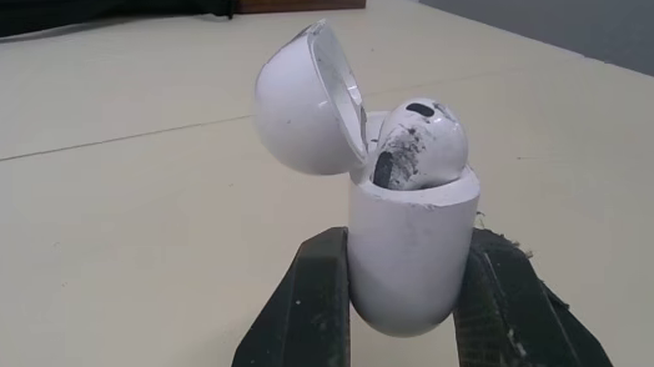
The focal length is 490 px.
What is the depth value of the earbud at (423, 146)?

Estimated at 7.2 centimetres.

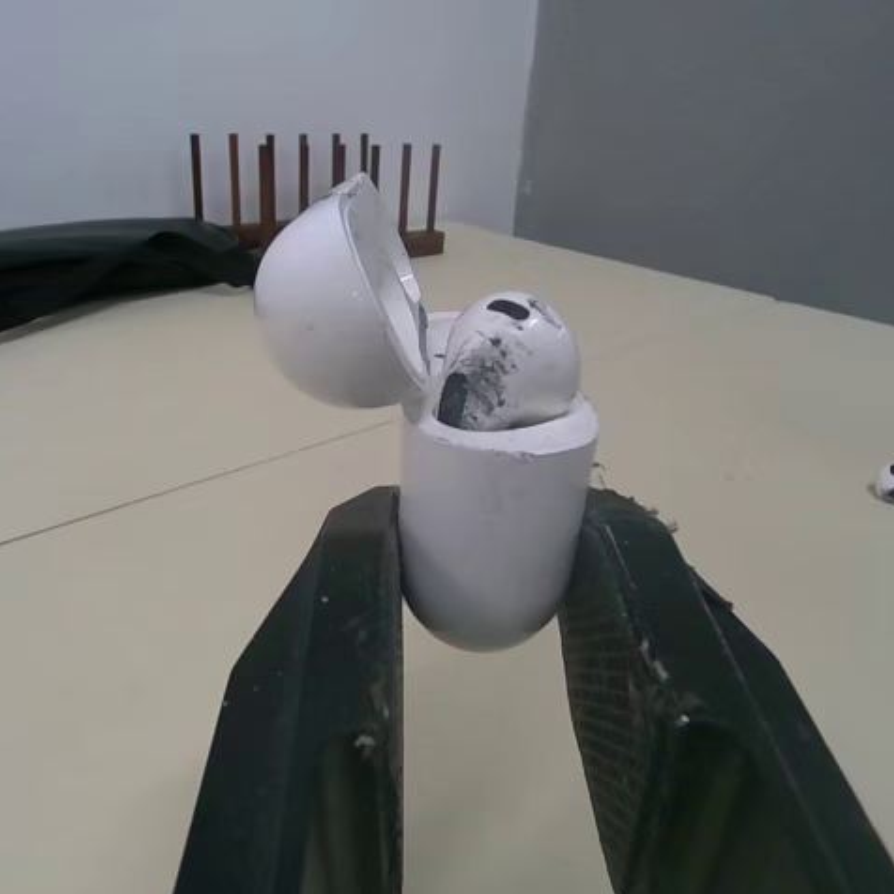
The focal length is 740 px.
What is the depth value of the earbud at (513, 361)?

Estimated at 7.3 centimetres.

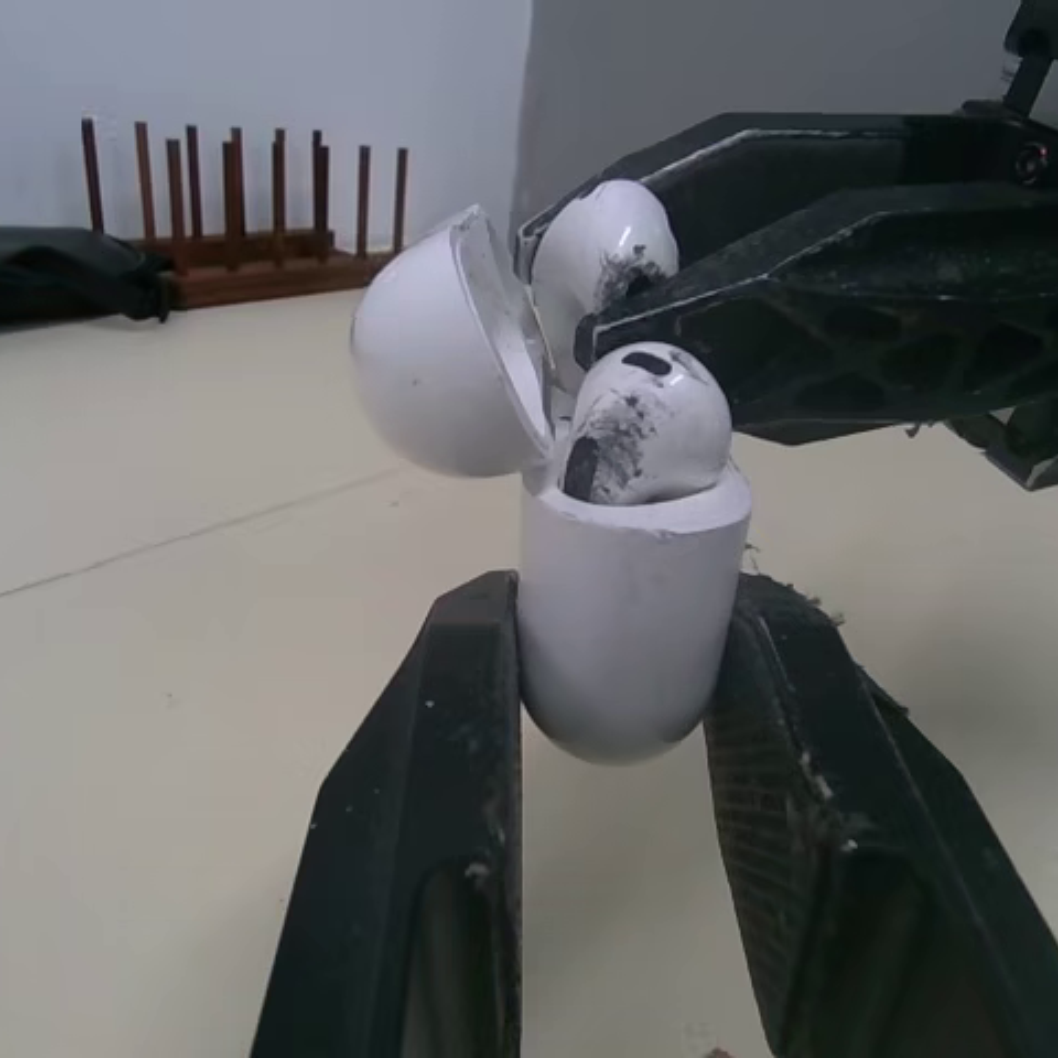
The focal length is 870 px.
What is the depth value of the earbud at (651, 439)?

Estimated at 7.2 centimetres.

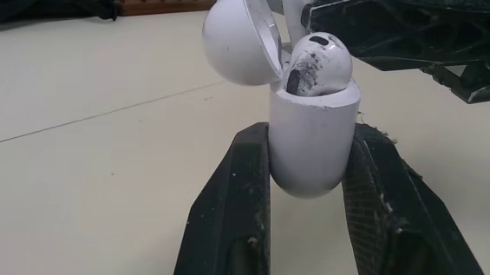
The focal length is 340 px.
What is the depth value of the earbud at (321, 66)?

Estimated at 7.1 centimetres.

